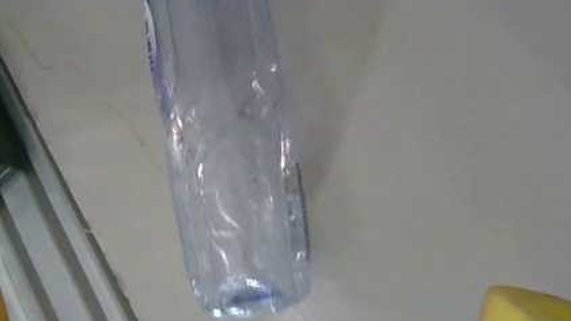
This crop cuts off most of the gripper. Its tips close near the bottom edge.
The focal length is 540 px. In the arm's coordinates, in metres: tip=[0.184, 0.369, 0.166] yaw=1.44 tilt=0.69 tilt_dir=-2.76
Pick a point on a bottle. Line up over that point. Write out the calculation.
Bottle: at (212, 44)
Spot straight below the gripper: (371, 236)
Offset right in the image: about -0.057 m
Offset up in the image: about 0.080 m
Image right, in the arm's axes = (cos(yaw), sin(yaw)) = (cos(1.44), sin(1.44)) = (0.130, 0.991)
Image up, in the arm's axes = (-sin(yaw), cos(yaw)) = (-0.991, 0.130)
Move = offset right * image right + offset up * image up = -0.057 * (0.130, 0.991) + 0.080 * (-0.991, 0.130) = (-0.087, -0.046) m
Goal = tip + move = (0.184, 0.369) + (-0.087, -0.046) = (0.097, 0.323) m
Length of the move = sqrt((-0.087)^2 + (-0.046)^2) = 0.098 m
Lined up before the move (within 0.02 m)? 0.098 >= 0.02, so no
